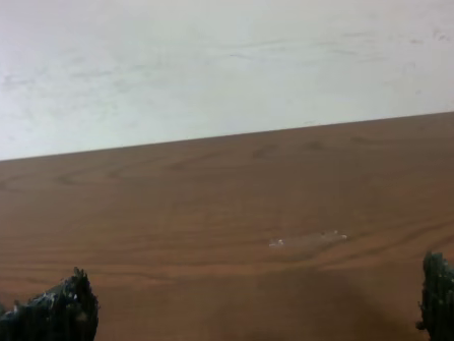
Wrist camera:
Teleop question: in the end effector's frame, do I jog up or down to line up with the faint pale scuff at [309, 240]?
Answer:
down
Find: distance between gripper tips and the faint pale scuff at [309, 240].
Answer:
26.6 centimetres
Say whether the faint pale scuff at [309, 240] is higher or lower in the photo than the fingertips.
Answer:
higher
